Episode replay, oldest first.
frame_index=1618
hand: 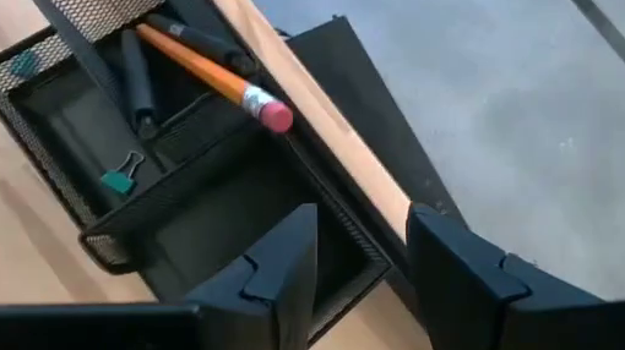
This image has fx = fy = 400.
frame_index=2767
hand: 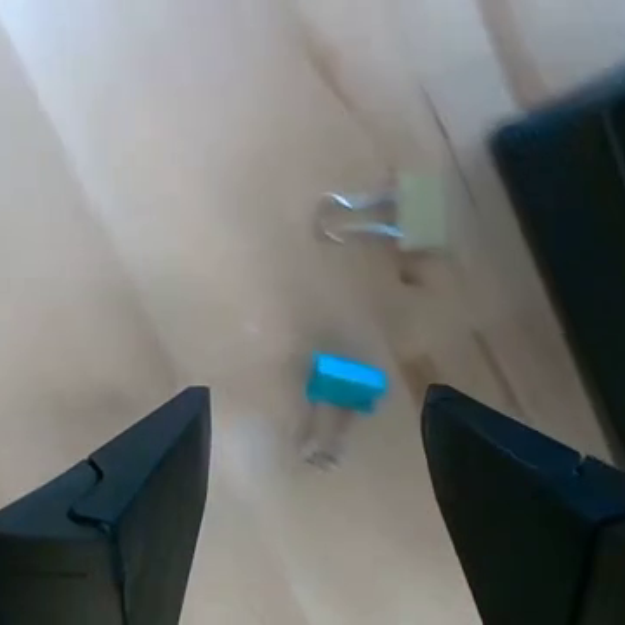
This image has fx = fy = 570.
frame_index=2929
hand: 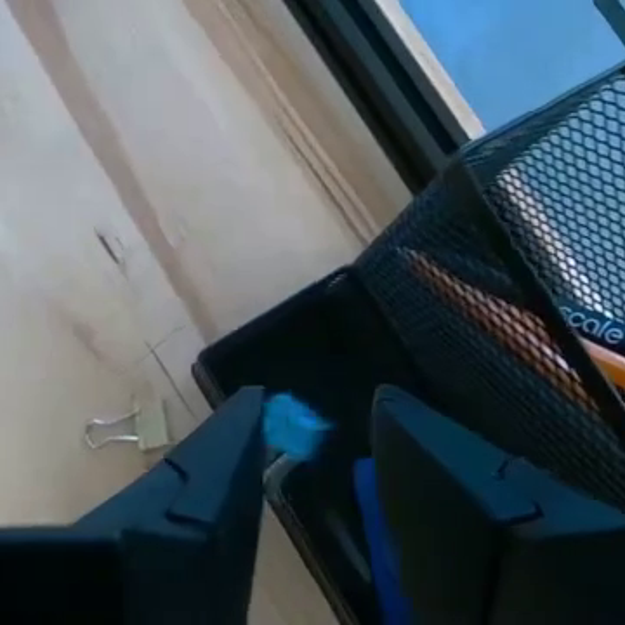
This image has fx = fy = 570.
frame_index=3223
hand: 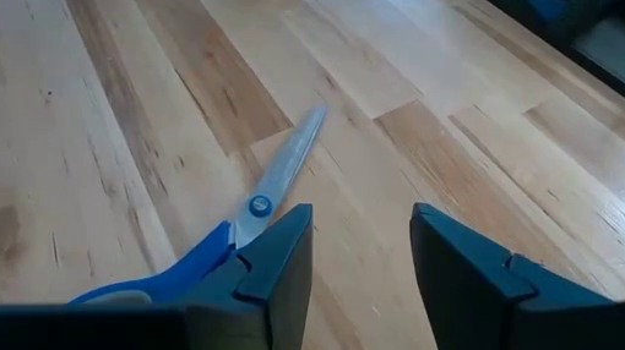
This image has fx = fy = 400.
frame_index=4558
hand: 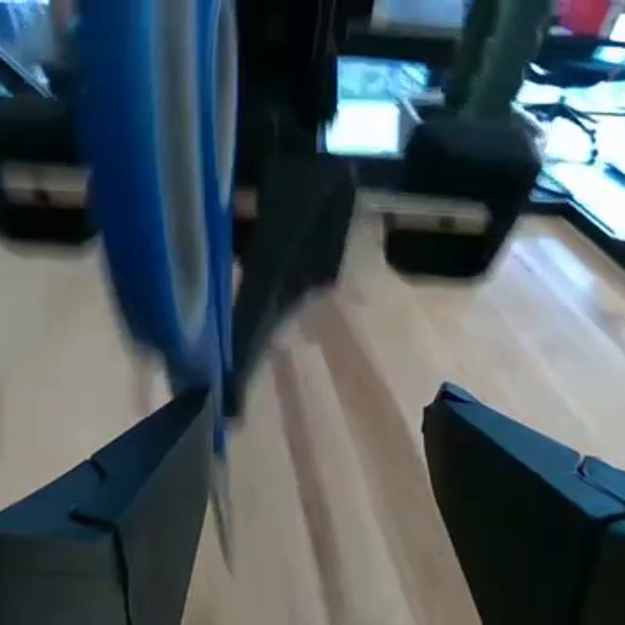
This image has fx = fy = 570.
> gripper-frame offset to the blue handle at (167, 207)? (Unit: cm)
left by 2.5 centimetres, up by 4.2 centimetres and back by 1.8 centimetres
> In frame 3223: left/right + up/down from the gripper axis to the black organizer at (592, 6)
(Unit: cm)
right by 17.5 centimetres and up by 5.4 centimetres
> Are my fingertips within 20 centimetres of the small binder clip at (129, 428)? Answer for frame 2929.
yes
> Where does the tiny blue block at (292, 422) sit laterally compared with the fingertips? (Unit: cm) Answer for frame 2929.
left by 0.4 centimetres
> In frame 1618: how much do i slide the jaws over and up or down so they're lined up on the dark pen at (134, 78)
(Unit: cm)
left by 11.3 centimetres and up by 1.9 centimetres
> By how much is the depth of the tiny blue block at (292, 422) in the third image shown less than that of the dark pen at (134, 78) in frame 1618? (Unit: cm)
2.8 centimetres
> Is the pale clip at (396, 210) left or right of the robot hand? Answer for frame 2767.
right
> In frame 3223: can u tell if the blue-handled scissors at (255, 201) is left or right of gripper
left
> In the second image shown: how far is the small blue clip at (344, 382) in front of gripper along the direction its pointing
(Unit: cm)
0.9 centimetres
